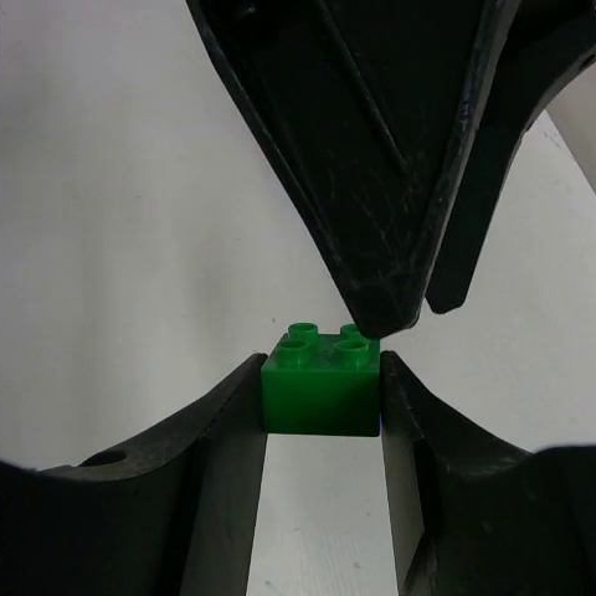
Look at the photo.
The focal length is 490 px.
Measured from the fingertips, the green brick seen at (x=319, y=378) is 2.1cm away.
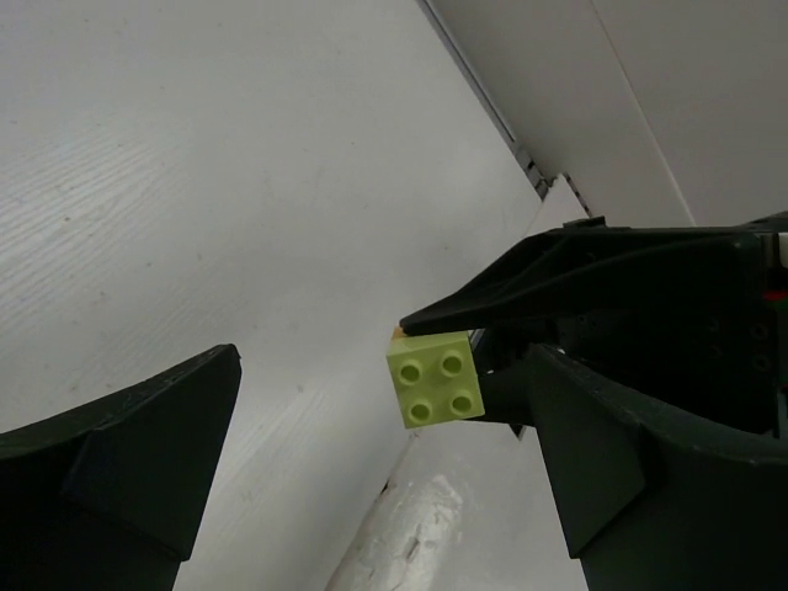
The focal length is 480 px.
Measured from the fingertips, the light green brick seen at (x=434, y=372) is 3.7cm away.
